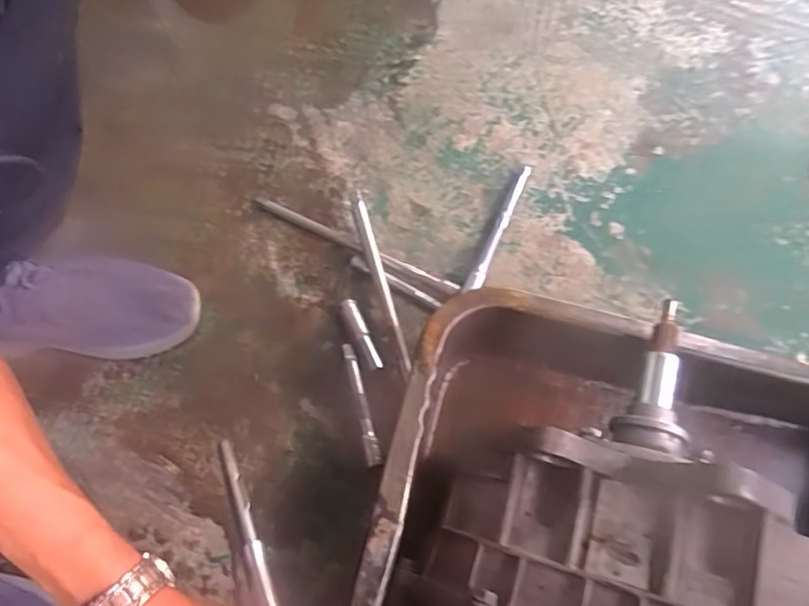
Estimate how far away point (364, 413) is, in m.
0.545
